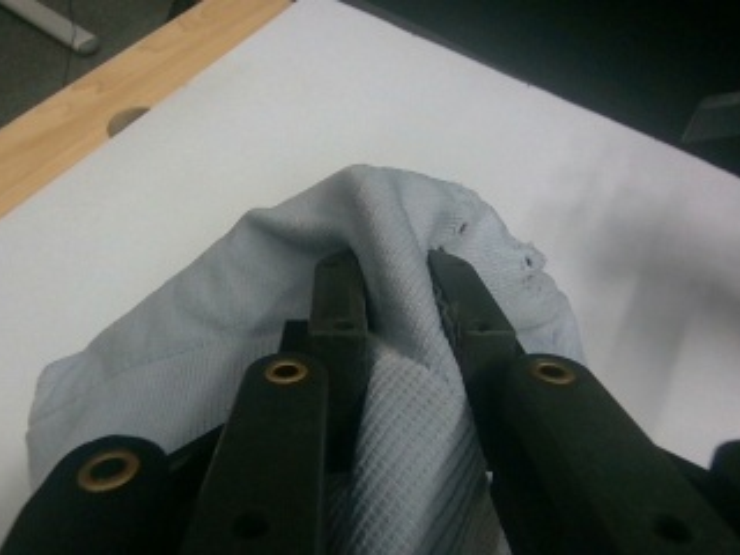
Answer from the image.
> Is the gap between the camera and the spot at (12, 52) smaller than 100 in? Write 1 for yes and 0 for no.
1
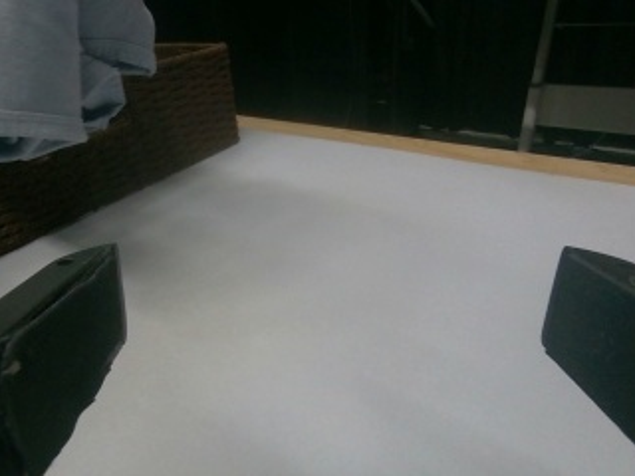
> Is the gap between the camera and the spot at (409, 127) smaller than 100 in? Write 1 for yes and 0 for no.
1
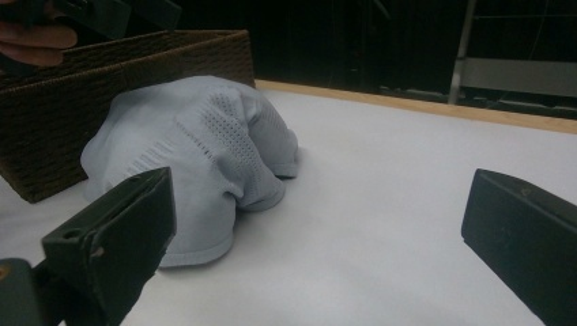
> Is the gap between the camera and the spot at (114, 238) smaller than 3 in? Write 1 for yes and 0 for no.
1
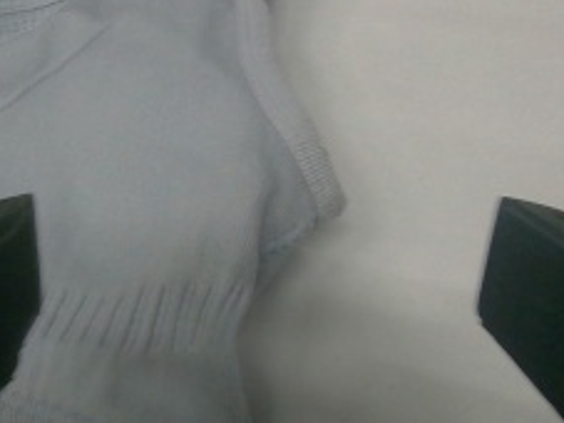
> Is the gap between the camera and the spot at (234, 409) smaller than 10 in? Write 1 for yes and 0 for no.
1
